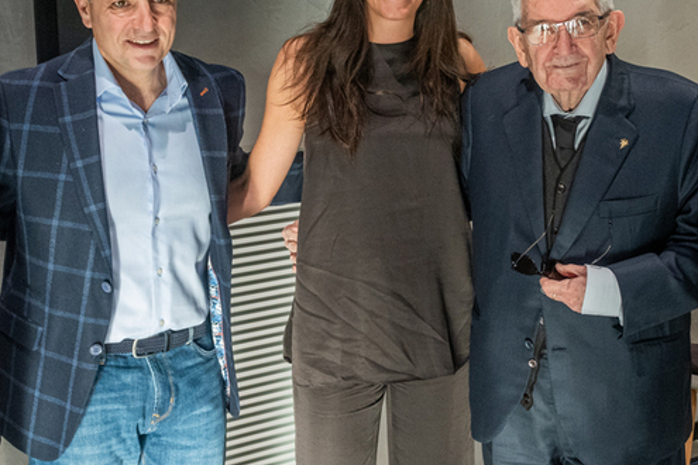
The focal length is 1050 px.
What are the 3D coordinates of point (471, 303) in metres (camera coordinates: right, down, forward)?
(0.30, 0.17, 2.54)

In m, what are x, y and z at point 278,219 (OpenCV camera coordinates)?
(-0.23, -0.04, 3.41)

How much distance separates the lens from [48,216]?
227cm

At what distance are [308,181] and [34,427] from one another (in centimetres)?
83

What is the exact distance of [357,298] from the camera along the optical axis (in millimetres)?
2470

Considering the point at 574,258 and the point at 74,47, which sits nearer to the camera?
the point at 574,258

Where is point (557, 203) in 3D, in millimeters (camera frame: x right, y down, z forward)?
(466, -65, 2333)

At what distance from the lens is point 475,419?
97.5 inches

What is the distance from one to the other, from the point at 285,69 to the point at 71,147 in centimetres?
55

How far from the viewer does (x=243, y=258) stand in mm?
3328

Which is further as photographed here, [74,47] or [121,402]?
[74,47]

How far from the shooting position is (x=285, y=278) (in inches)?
136

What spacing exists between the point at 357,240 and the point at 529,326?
44 centimetres

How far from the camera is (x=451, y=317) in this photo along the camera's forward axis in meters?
2.52

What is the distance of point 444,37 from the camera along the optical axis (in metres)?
2.50

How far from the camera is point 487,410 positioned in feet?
7.97

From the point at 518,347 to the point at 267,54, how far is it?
1.37 metres

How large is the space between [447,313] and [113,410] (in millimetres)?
803

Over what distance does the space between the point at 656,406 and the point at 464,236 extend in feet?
1.92

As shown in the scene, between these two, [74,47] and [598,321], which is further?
[74,47]

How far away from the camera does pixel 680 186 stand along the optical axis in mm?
2319
